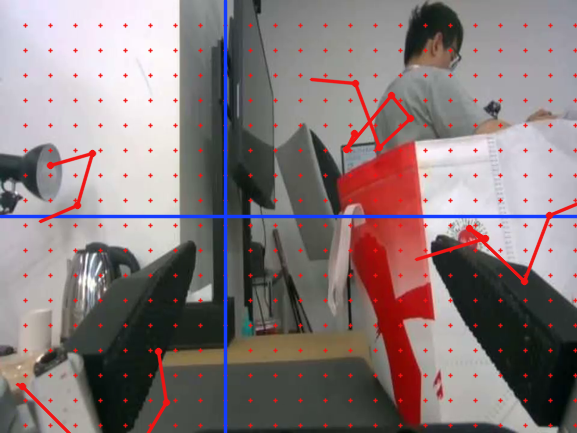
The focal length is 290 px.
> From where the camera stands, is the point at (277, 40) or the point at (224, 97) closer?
point at (224, 97)
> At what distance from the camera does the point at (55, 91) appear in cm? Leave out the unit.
98.6
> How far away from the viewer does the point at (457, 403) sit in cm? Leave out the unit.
30.8
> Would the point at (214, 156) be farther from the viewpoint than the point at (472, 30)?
No.
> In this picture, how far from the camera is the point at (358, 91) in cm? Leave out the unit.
297.8
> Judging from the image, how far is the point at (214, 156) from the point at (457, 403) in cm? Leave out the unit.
95.3
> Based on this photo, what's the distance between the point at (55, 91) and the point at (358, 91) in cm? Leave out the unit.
257.7
